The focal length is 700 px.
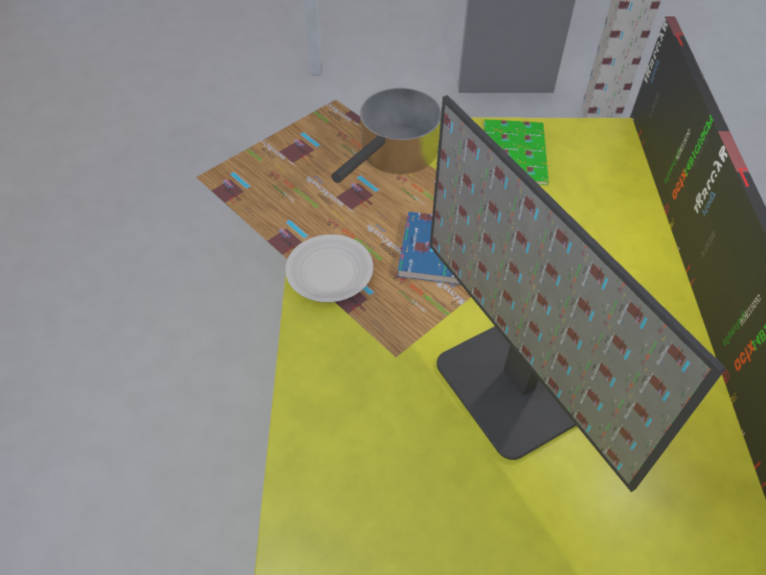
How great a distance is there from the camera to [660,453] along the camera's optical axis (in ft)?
2.774

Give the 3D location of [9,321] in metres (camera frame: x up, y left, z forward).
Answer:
(-0.097, 1.071, 2.003)

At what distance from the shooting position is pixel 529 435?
1.097 metres

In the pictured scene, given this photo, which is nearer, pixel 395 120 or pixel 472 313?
pixel 472 313

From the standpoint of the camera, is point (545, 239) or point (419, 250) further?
point (419, 250)

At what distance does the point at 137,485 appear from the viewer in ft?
5.599

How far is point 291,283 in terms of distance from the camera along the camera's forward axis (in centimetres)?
127.1

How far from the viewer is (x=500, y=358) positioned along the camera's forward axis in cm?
118.3

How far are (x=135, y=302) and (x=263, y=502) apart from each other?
118.1 cm

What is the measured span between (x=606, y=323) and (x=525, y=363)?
0.268 metres

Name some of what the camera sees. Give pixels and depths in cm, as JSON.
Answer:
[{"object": "pot", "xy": [397, 123], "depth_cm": 156.9}, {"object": "plate", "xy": [328, 267], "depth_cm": 131.0}]

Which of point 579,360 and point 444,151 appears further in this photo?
point 444,151

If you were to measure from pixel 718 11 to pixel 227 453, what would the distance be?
9.044ft

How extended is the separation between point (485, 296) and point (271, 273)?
1.142 metres

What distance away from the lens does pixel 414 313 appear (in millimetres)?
1251

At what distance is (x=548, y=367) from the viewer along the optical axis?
100.5cm

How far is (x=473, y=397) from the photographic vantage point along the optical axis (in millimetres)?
1138

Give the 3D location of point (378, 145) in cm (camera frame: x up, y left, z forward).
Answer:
(28.2, 0.9, 138.9)
